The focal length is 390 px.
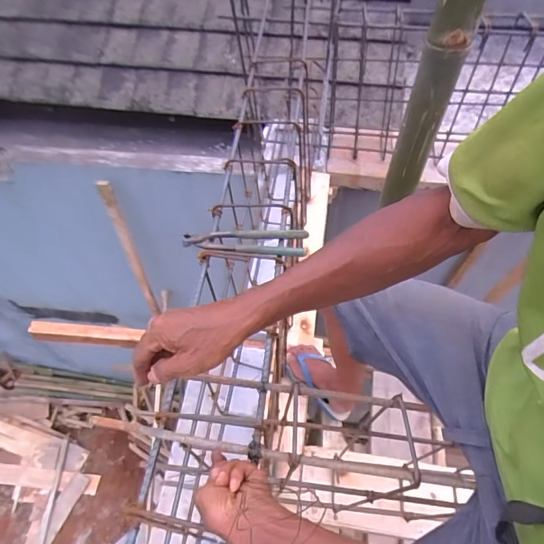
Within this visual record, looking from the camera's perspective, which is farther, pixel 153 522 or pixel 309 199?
pixel 309 199

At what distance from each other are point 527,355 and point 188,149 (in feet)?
8.25

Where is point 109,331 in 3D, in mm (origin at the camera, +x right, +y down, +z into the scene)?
(-474, 174, 1121)

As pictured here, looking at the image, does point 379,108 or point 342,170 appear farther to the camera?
point 379,108

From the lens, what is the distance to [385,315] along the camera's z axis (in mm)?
582

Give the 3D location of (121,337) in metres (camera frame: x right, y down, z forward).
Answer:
(-0.437, 0.191, 1.120)

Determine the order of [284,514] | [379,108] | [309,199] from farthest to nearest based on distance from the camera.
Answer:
[379,108] > [309,199] > [284,514]

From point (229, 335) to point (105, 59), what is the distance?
8.734 feet

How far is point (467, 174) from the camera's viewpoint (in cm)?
32.1

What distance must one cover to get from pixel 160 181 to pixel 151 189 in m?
0.09

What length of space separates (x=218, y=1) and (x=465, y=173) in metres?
2.56

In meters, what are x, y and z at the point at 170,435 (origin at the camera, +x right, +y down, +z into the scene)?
(-0.131, 0.210, 0.495)

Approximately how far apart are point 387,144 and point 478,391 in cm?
129.1

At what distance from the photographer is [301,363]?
3.257ft

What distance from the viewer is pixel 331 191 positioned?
5.036 feet

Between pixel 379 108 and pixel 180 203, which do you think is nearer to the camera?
pixel 379 108

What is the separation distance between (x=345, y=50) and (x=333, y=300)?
7.129 feet

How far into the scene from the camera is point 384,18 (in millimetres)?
1192

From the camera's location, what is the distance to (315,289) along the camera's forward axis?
1.222 feet

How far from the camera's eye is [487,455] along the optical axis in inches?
17.50

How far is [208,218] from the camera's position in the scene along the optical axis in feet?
7.99

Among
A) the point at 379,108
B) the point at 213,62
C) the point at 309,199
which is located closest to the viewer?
the point at 309,199

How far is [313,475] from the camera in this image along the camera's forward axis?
928 mm
